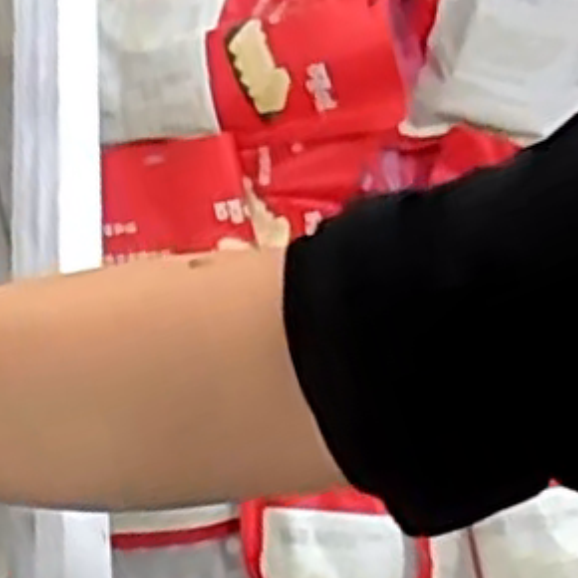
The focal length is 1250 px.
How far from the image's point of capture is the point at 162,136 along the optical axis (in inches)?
35.34

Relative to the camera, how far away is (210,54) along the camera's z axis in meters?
0.885

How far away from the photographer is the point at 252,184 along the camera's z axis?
91.3 centimetres

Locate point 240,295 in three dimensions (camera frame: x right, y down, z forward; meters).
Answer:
(-0.015, 0.002, 0.385)

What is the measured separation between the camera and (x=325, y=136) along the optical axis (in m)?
0.888

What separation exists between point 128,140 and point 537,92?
29.1cm

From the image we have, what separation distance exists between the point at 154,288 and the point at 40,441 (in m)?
0.059

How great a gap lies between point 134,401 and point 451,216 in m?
0.106

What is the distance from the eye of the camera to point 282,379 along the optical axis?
0.379 meters

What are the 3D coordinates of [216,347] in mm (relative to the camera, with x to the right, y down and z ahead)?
(-22, 18, 377)

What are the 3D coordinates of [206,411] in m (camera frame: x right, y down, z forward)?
(-0.025, 0.036, 0.375)

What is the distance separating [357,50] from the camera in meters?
0.862

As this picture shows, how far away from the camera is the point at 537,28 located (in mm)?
899

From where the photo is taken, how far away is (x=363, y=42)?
0.861m

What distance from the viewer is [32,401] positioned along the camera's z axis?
36.0 centimetres
